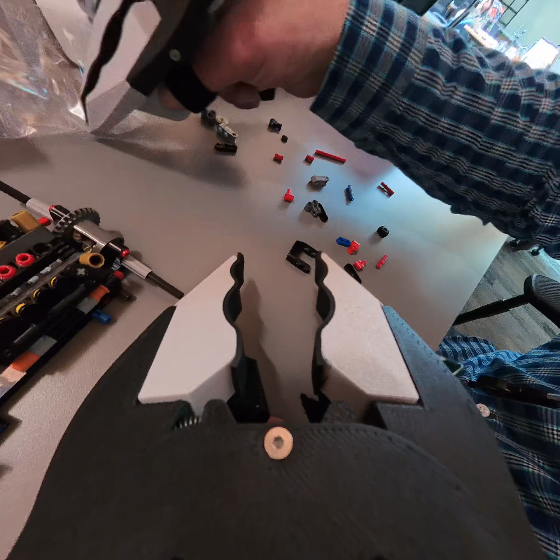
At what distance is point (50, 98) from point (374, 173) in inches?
14.21

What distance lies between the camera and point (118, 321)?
0.137 m

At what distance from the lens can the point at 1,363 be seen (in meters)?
0.092

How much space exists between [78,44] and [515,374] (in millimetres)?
511

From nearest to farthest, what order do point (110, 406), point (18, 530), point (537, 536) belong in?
point (110, 406), point (18, 530), point (537, 536)

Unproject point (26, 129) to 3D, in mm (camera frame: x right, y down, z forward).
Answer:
(-181, -108, 168)

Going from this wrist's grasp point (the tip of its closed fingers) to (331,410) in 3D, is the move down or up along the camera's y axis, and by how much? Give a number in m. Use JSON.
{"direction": "down", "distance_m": 0.048}

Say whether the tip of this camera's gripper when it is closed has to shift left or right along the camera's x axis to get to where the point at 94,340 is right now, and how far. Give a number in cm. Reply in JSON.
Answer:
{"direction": "left", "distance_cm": 10.2}

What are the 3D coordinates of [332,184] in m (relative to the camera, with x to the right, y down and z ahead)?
(0.066, -0.119, 0.291)

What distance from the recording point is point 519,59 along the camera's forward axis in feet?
11.793

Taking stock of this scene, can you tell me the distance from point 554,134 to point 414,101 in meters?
0.110

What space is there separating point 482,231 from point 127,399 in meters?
0.530

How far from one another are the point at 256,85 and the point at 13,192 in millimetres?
168

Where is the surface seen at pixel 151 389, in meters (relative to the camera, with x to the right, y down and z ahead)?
(-0.035, 0.030, 0.063)

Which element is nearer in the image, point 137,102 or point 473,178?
point 137,102

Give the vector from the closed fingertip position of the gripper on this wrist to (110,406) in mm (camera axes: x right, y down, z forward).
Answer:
(-43, 47, -92)

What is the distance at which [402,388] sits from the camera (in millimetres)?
63

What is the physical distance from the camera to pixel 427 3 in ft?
5.652

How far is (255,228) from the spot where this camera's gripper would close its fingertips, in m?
0.070

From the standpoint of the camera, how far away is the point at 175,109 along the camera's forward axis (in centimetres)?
17.6

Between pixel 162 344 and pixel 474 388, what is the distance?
29.2 cm

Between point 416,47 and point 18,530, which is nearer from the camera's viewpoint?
point 18,530

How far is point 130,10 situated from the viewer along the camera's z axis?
0.440ft

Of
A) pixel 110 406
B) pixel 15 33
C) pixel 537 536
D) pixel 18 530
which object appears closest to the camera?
pixel 110 406

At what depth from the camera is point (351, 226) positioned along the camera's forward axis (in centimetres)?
26.7

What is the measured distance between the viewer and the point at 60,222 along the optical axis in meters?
0.123
